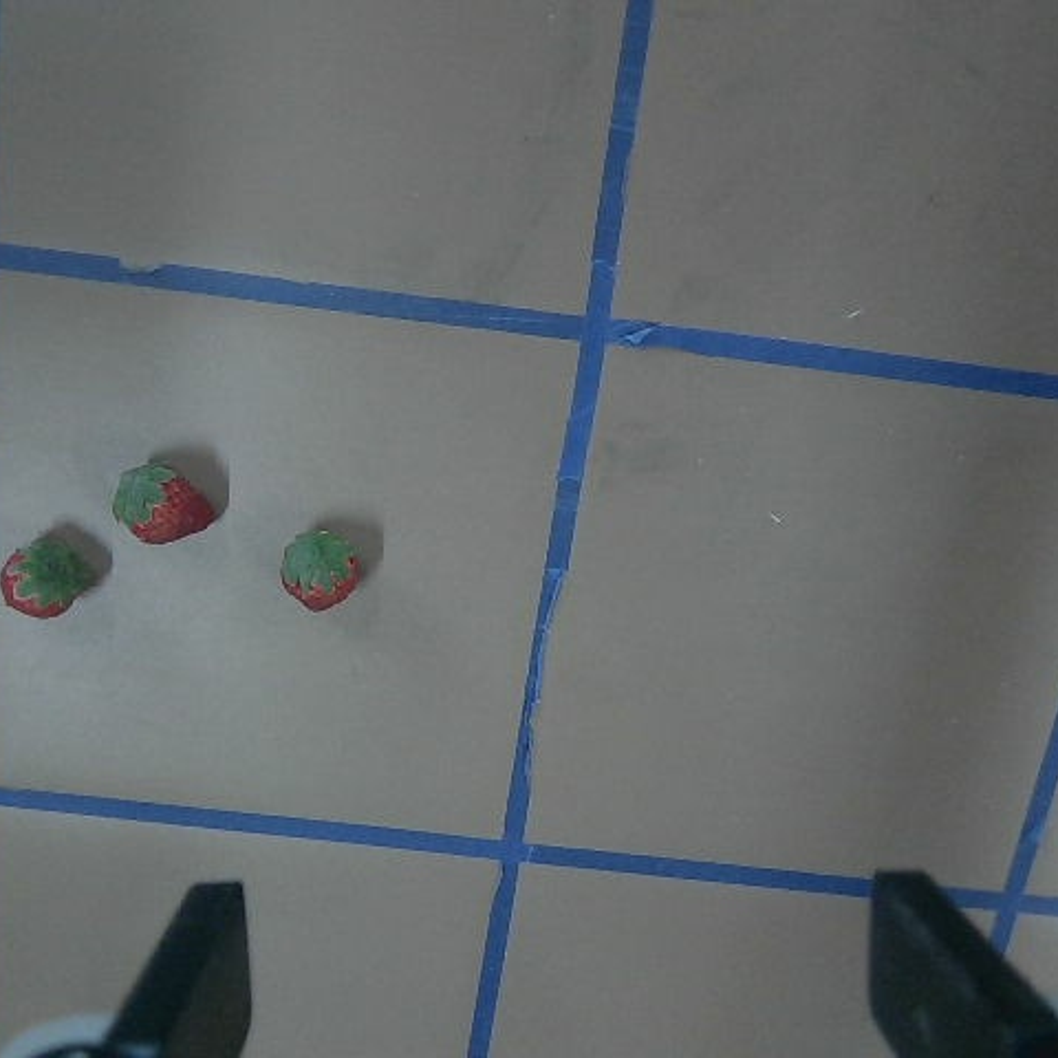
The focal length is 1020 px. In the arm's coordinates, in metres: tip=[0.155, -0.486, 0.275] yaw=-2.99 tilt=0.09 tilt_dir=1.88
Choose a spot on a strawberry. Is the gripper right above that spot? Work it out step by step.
Strawberry: at (159, 505)
Spot straight below the gripper: (500, 544)
Error right in the picture ≈ -0.132 m
Error up in the picture ≈ 0.025 m
Picture right, in the arm's axes = (cos(yaw), sin(yaw)) = (cos(-2.99), sin(-2.99)) = (-0.989, -0.151)
Picture up, in the arm's axes = (-sin(yaw), cos(yaw)) = (0.151, -0.989)
Move = error right × picture right + error up × picture up = -0.132 × (-0.989, -0.151) + 0.025 × (0.151, -0.989) = (0.134, -0.005) m
New position = tip + move = (0.155, -0.486) + (0.134, -0.005) = (0.289, -0.491) m
Distance to move = √(0.134² + (-0.005)²) = 0.134 m
Lined up (within 0.02 m)? 0.134 ≥ 0.02, so no
